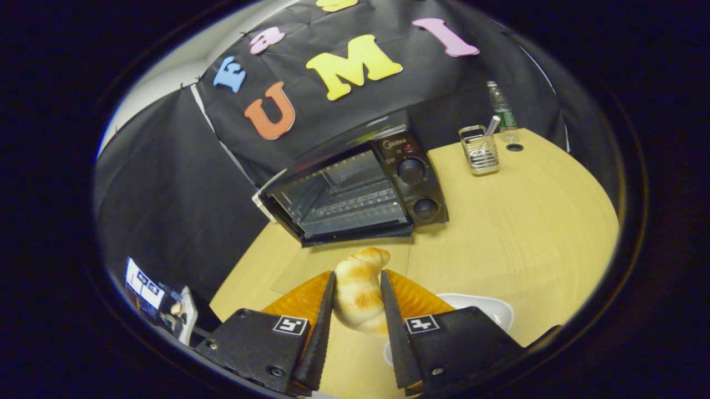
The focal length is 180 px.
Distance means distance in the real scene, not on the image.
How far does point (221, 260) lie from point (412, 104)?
4.476ft

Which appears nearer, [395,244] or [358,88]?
[395,244]

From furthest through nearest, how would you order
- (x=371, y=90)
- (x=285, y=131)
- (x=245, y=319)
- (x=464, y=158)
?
(x=285, y=131) → (x=371, y=90) → (x=464, y=158) → (x=245, y=319)

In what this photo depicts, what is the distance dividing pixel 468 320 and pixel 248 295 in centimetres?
49.5

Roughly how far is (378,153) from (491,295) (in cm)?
26.4

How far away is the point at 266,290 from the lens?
1.123 ft

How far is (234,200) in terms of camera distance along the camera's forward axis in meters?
0.917

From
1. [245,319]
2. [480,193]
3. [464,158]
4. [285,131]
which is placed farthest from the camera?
[285,131]

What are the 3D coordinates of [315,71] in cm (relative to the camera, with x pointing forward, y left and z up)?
(57.2, 17.6, 66.4)

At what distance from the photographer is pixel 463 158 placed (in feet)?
1.443

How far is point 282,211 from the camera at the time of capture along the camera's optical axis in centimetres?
36.2

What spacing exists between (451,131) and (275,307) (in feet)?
2.522

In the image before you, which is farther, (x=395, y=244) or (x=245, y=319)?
(x=395, y=244)

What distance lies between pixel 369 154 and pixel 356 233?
0.590 feet

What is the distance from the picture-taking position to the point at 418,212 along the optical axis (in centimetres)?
27.4

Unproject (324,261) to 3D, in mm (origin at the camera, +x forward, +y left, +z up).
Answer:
(354, 64, -140)

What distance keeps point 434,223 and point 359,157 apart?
183mm

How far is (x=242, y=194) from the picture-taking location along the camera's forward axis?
96.8 cm

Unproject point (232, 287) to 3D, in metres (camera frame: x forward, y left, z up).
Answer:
(0.408, 0.393, -0.308)

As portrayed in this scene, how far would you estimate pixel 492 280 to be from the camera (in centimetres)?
16.0

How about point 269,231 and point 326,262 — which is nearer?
point 326,262

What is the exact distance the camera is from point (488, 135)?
0.900 feet

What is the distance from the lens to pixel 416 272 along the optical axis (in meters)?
0.243
